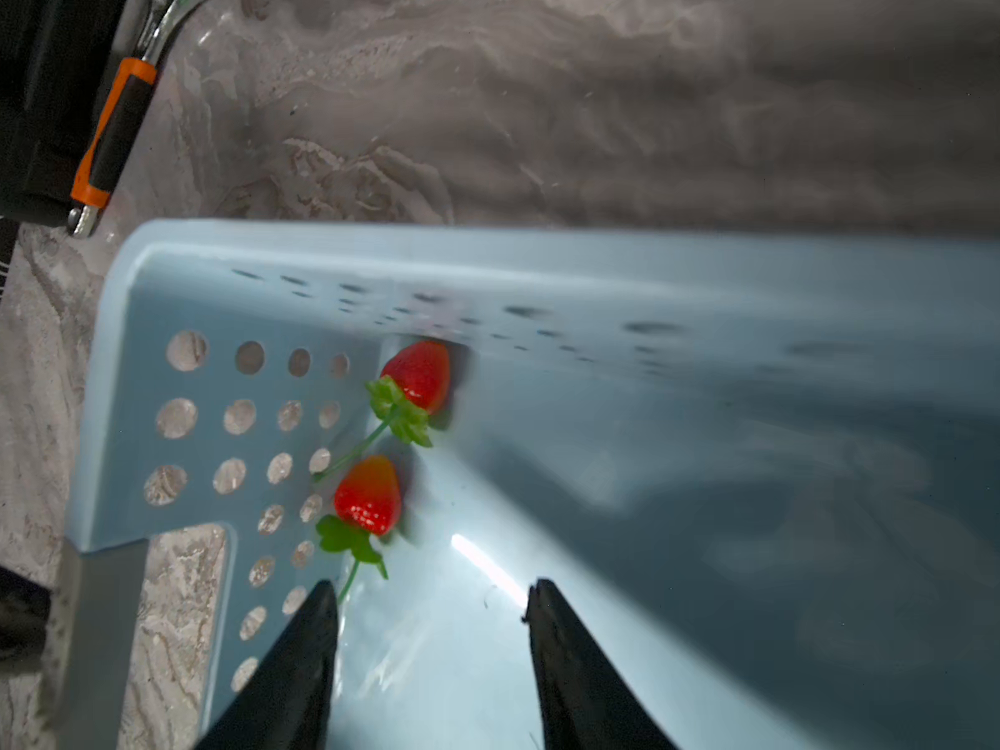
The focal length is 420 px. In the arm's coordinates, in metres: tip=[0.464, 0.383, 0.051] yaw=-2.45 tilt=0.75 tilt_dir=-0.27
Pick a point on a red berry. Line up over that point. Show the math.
Red berry: at (368, 504)
Going straight down, the gripper lands at: (498, 565)
Gap right in the image ≈ -0.038 m
Gap up in the image ≈ 0.016 m
Image right, in the arm's axes = (cos(yaw), sin(yaw)) = (cos(-2.45), sin(-2.45)) = (-0.770, -0.638)
Image up, in the arm's axes = (-sin(yaw), cos(yaw)) = (0.638, -0.770)
Move = gap right · image right + gap up · image up = -0.038 · (-0.770, -0.638) + 0.016 · (0.638, -0.770) = (0.039, 0.012) m
Goal = tip + move = (0.464, 0.383) + (0.039, 0.012) = (0.503, 0.395) m
Distance to move = √(0.039² + 0.012²) = 0.041 m
Lined up to begin with (within 0.02 m)? 0.041 ≥ 0.02, so no
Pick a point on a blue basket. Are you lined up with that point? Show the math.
Blue basket: at (743, 439)
Going straight down, the gripper lands at: (498, 565)
Gap right in the image ≈ 0.063 m
Gap up in the image ≈ 0.036 m
Image right, in the arm's axes = (cos(yaw), sin(yaw)) = (cos(-2.45), sin(-2.45)) = (-0.770, -0.638)
Image up, in the arm's axes = (-sin(yaw), cos(yaw)) = (0.638, -0.770)
Move = gap right · image right + gap up · image up = 0.063 · (-0.770, -0.638) + 0.036 · (0.638, -0.770) = (-0.026, -0.068) m
Goal = tip + move = (0.464, 0.383) + (-0.026, -0.068) = (0.438, 0.315) m
Distance to move = √((-0.026)² + (-0.068)²) = 0.073 m
Lined up (within 0.02 m)? 0.073 ≥ 0.02, so no
